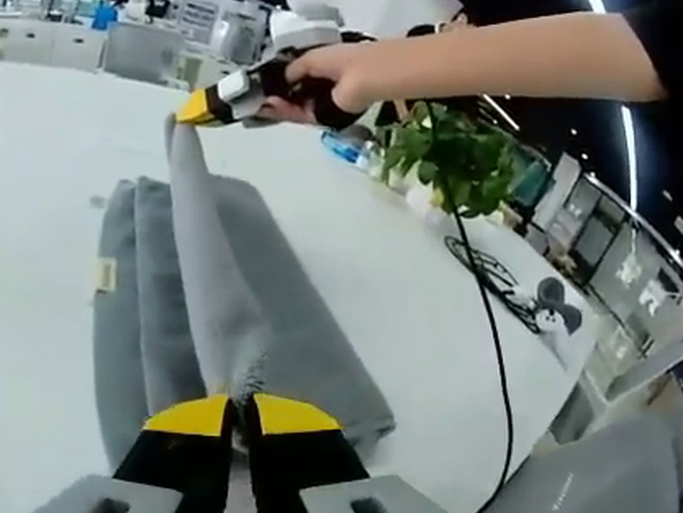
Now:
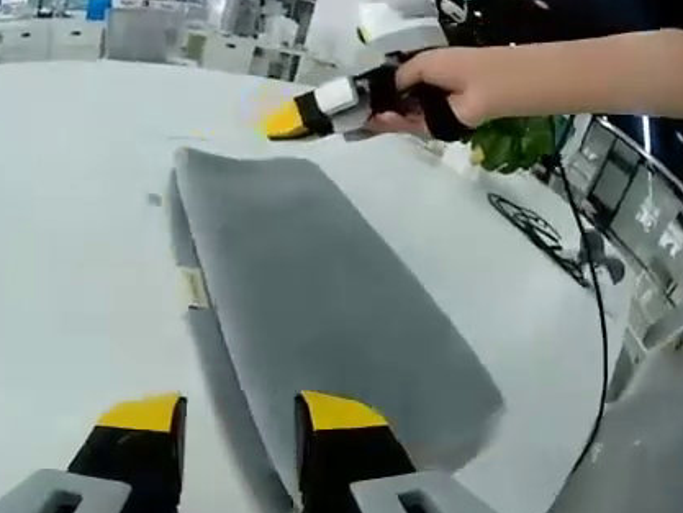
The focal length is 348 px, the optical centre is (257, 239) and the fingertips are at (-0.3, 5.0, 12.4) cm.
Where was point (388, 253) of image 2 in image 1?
[304, 275]
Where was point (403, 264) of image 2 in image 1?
[316, 286]
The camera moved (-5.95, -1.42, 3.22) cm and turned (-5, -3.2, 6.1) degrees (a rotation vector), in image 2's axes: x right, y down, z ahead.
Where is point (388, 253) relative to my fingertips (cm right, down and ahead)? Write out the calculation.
Match in image 1: (304, 275)
Lens distortion: too large to triangulate
Estimated depth ≈ 32.6 cm
Right of the camera ≈ 13.0 cm
Down from the camera ≈ 1.4 cm
Offset = (right, down, depth) − fingertips = (13.0, 1.4, 32.6) − (-0.3, 5.0, 12.4) = (13.3, -3.6, 20.2) cm
Between the fingers? no
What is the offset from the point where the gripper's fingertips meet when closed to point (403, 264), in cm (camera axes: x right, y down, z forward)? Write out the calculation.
Match in image 1: (316, 286)
Lens distortion: too large to triangulate
Estimated depth ≈ 31.4 cm
Right of the camera ≈ 14.1 cm
Down from the camera ≈ 2.5 cm
Offset = (right, down, depth) − fingertips = (14.1, 2.5, 31.4) − (-0.3, 5.0, 12.4) = (14.4, -2.5, 19.0) cm
Between the fingers? no
